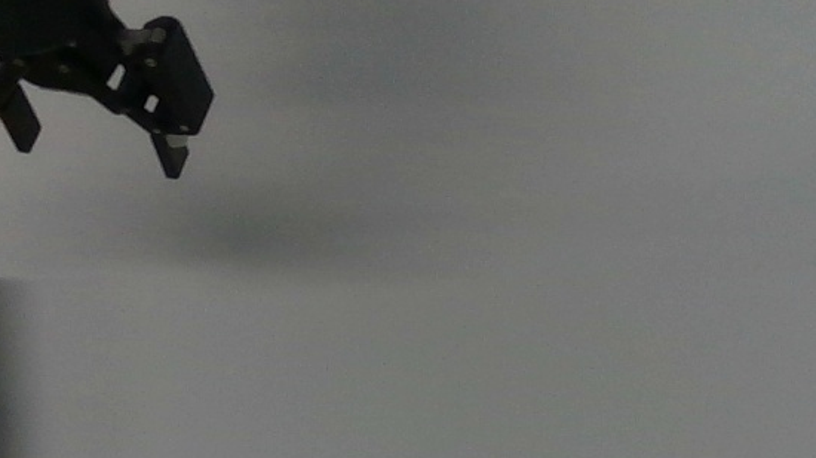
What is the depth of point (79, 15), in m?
0.637
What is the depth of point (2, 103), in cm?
73.2
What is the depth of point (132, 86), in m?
0.693
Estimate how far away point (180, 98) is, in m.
0.677
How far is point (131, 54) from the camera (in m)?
0.667
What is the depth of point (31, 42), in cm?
63.4
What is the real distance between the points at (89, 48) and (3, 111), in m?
0.096
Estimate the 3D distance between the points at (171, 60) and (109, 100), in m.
0.044
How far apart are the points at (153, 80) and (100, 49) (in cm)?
3.0
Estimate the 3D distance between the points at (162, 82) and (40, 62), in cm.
6.8
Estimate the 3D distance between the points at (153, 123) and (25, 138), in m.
0.104
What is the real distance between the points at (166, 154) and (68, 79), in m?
0.073
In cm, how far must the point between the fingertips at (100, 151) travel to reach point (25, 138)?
4.4
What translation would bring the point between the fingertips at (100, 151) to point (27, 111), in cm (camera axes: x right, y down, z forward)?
-4.1, -2.2, -0.3
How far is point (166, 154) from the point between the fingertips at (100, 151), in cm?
5.3
